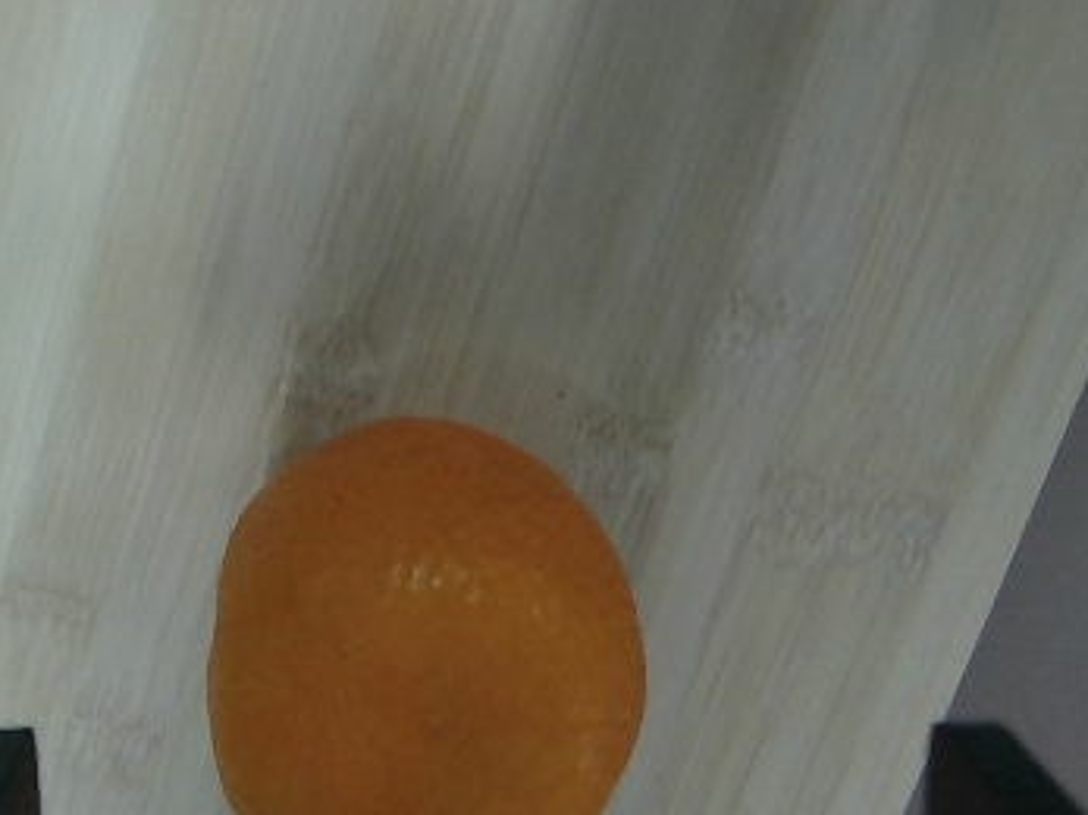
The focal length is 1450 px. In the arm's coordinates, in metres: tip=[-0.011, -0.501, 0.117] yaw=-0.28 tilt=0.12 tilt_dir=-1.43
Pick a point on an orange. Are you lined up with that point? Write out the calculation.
Orange: pixel (427, 669)
Spot straight below the gripper: (425, 556)
Error right in the image ≈ -0.001 m
Error up in the image ≈ -0.013 m
Image right, in the arm's axes = (cos(yaw), sin(yaw)) = (cos(-0.28), sin(-0.28)) = (0.961, -0.276)
Image up, in the arm's axes = (-sin(yaw), cos(yaw)) = (0.276, 0.961)
Move = error right × image right + error up × image up = -0.001 × (0.961, -0.276) + (-0.013) × (0.276, 0.961) = (-0.005, -0.012) m
New position = tip + move = (-0.011, -0.501) + (-0.005, -0.012) = (-0.016, -0.513) m
Length of the move = √((-0.005)² + (-0.012)²) = 0.013 m
Lined up (within 0.02 m)? 0.013 < 0.02, so yes
